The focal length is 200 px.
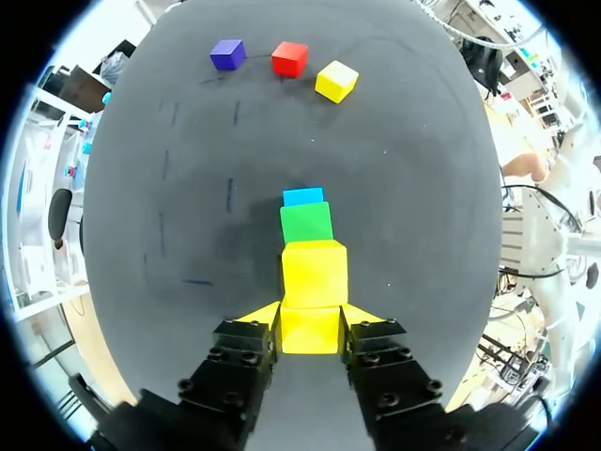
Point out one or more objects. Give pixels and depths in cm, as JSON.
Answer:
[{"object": "gripped yellow cube", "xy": [310, 331], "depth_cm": 9.2}]

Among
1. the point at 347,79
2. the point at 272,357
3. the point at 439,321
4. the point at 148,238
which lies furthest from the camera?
the point at 439,321

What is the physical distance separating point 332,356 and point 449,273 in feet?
0.55

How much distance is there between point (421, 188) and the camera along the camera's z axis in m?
0.19

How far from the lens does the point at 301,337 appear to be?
0.302 ft

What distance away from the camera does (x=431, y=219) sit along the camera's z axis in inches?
7.41

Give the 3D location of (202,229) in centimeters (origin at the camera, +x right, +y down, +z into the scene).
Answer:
(-10.5, 0.0, 17.4)

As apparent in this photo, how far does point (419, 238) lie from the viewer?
0.617 ft

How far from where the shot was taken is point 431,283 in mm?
191

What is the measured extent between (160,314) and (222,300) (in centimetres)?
9.8

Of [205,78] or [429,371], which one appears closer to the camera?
[205,78]

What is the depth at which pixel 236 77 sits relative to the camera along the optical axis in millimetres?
170

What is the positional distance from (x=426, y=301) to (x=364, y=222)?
12.5 centimetres

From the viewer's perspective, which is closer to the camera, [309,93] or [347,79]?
[347,79]

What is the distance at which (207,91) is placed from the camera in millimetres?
168

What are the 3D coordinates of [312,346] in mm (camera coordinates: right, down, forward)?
(1, 62, 93)

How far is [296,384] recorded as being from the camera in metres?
0.19

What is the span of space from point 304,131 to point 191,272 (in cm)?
18.4
